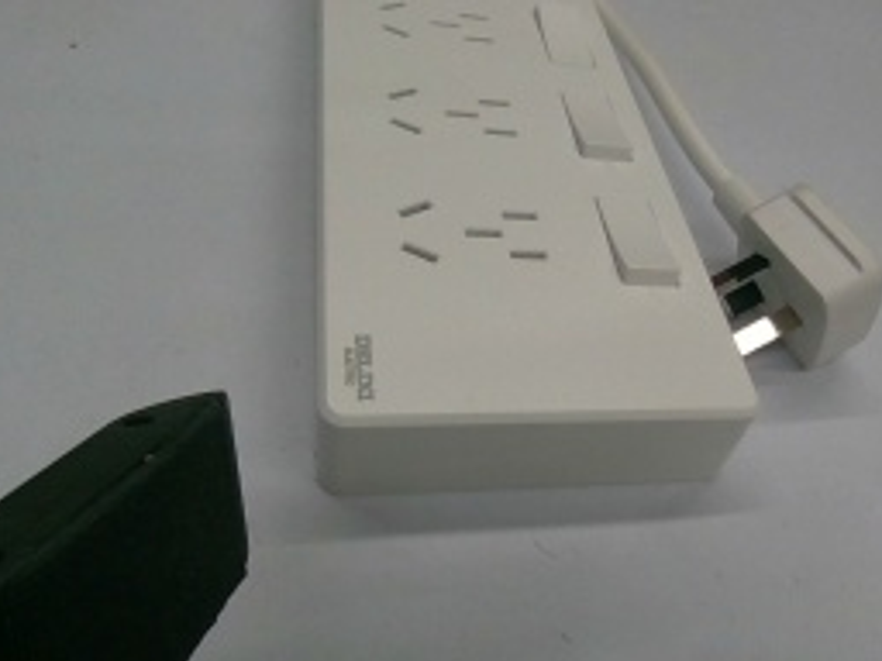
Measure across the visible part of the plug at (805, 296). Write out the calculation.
Physical size ≈ 4.1 cm
Edge pixels: (759, 204), (835, 355)
Size in the image = √((835 − 759)² + (355 − 204)²) = 169 px
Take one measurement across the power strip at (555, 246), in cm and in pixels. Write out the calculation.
Physical size ≈ 8.4 cm
Edge pixels: (322, 246), (694, 246)
Size in the image = 694 − 322 = 372 px
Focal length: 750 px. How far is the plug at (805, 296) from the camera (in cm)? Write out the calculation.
Distance = focal length × physical size ÷ size in the image = 750 × 4.1 ÷ 169 = 18.2 cm
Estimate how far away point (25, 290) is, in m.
0.159
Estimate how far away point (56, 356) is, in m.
0.152
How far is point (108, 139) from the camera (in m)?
0.191
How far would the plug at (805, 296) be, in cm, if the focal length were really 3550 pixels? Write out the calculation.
Distance = focal length × physical size ÷ size in the image = 3550 × 4.1 ÷ 169 = 86.1 cm
